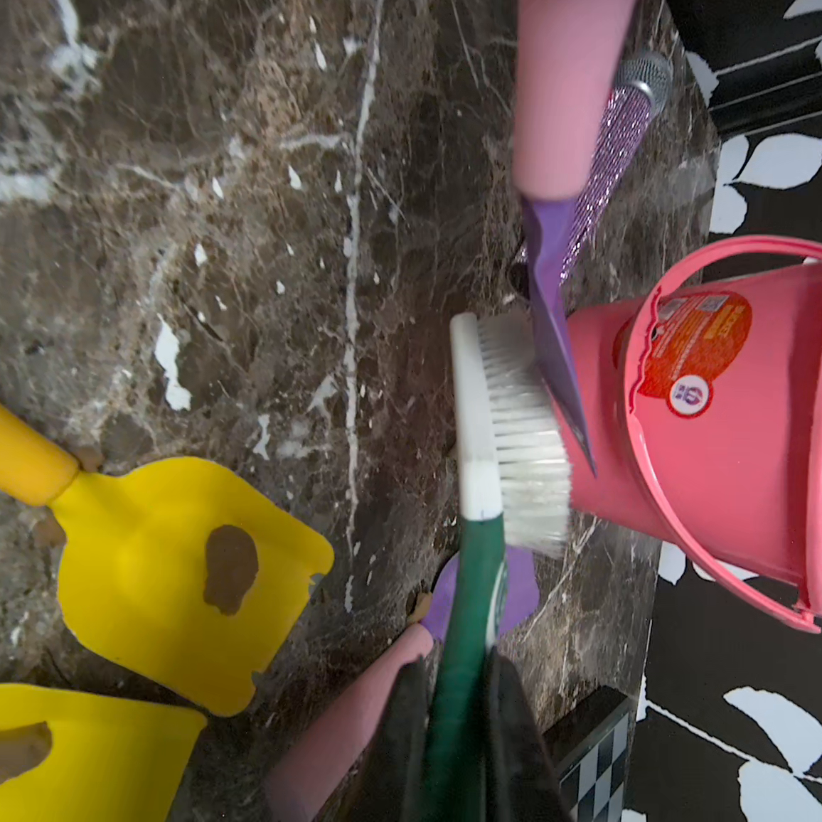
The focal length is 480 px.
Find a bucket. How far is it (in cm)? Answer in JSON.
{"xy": [722, 372], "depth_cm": 26.2}
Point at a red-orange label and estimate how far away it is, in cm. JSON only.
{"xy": [698, 337], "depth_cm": 27.9}
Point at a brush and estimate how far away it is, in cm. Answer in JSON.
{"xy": [513, 456], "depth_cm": 12.1}
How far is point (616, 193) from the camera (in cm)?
43.8
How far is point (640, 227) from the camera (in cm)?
47.9
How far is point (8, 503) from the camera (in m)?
0.151
